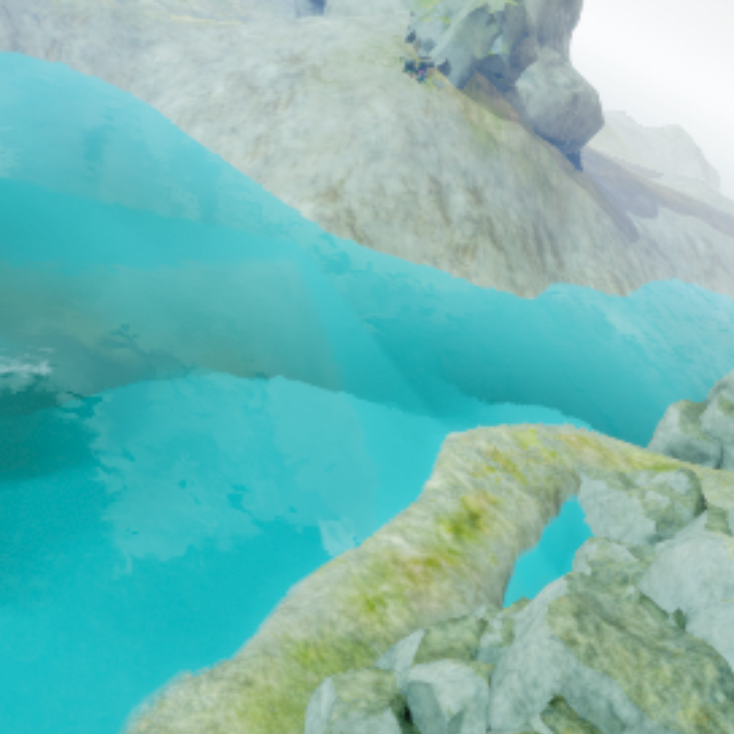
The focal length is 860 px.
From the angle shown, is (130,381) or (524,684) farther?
(130,381)

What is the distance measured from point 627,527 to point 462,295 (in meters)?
16.7

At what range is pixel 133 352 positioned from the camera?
3009cm

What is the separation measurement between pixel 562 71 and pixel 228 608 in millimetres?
41748

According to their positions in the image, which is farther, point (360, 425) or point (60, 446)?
point (360, 425)

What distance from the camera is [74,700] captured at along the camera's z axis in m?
13.7

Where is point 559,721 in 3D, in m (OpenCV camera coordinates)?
(2.50, 4.60, 11.74)

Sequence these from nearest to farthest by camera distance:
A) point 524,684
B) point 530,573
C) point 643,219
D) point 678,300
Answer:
point 524,684, point 530,573, point 678,300, point 643,219

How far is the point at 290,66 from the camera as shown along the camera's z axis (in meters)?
40.6

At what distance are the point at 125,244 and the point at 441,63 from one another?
20108mm

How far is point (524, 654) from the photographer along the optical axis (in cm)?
1240

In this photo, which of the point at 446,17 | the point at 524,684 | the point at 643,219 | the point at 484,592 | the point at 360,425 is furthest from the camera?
the point at 643,219

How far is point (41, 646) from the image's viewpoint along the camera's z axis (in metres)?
14.3

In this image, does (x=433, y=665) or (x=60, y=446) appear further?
(x=60, y=446)

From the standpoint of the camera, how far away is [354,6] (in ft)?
152

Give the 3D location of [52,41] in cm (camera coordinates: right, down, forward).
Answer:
(-1475, -1529, 3890)

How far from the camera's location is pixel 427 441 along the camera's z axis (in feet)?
86.3

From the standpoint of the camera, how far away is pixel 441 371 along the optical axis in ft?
120

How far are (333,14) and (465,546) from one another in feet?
116

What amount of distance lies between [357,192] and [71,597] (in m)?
25.5

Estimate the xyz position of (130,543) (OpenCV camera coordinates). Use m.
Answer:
(-4.88, 3.57, 17.76)

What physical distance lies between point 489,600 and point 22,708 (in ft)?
33.9

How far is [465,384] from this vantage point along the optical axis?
37899 millimetres
